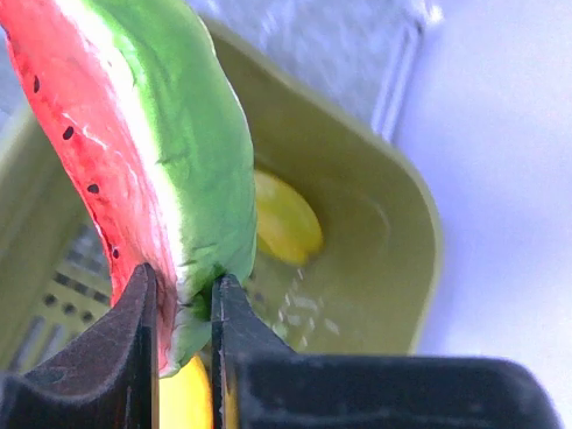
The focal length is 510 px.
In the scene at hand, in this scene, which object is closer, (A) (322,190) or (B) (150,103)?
(B) (150,103)

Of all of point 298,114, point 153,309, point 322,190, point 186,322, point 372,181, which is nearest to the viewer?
point 153,309

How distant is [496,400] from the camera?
0.111ft

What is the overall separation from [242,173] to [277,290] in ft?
1.089

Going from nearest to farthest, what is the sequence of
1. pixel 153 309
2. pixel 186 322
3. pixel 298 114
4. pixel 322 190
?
pixel 153 309
pixel 186 322
pixel 298 114
pixel 322 190

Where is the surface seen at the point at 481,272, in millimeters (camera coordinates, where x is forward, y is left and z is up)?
(434, -156, -47)

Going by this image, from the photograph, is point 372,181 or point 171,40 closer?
point 171,40

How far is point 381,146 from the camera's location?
0.338 metres

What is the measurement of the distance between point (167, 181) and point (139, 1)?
4.4 cm

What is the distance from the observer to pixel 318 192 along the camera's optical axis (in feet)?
1.377

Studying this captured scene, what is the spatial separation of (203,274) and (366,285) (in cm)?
28.4

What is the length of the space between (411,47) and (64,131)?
0.523 meters

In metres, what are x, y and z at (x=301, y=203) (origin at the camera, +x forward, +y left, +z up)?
(0.408, -0.010, 0.009)

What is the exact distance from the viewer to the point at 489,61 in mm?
520

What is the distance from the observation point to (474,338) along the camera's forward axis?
416mm

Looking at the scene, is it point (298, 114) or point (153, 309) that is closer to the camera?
point (153, 309)

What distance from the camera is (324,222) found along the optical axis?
1.428 feet

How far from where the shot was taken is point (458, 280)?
45.0 cm

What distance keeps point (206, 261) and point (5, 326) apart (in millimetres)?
292

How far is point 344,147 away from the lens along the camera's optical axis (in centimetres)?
35.1

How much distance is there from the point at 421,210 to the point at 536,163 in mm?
134

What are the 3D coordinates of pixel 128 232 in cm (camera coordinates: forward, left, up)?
(14.2, 4.6, -0.5)

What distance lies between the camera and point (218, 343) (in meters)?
0.088
